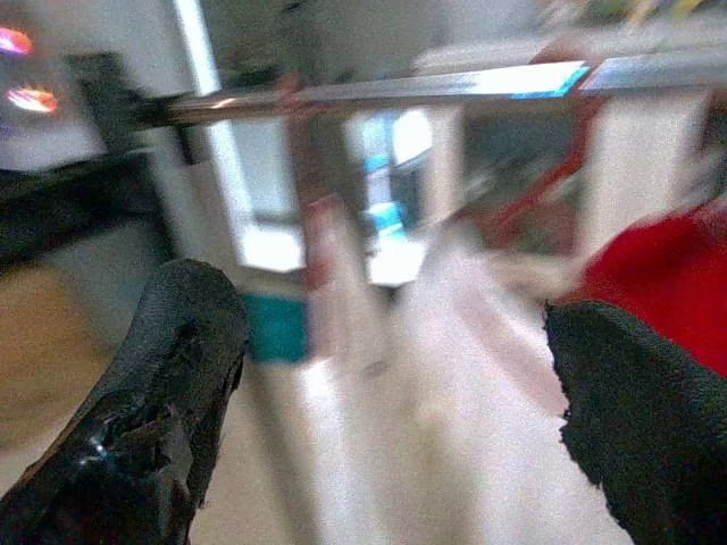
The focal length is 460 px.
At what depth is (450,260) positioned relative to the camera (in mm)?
383

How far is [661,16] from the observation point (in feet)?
2.77

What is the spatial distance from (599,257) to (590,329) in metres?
0.33

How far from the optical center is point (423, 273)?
430 millimetres

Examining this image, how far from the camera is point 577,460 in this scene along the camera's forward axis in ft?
0.30

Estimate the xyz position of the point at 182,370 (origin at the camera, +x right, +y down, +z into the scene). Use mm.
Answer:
(-27, 15, 68)

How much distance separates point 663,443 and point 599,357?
19mm

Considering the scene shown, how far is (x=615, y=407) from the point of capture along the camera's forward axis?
8.1 cm

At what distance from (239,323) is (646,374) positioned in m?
0.07

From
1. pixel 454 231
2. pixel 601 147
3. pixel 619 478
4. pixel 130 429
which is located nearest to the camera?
pixel 130 429

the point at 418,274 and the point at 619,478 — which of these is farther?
the point at 418,274

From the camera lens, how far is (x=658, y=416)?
7.0cm

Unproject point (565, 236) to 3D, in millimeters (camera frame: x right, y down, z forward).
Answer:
(384, -61, 878)

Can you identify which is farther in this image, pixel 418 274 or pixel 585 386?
pixel 418 274

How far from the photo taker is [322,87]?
0.28 m

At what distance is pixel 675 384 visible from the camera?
0.07 meters

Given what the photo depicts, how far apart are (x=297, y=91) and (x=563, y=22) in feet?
2.78

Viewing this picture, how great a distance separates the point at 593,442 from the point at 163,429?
0.08 metres

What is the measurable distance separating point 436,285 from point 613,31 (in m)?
0.76

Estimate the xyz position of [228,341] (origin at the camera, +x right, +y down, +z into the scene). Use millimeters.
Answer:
(-25, 13, 83)

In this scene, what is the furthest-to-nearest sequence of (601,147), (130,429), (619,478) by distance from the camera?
(601,147) → (619,478) → (130,429)

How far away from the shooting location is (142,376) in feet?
0.20
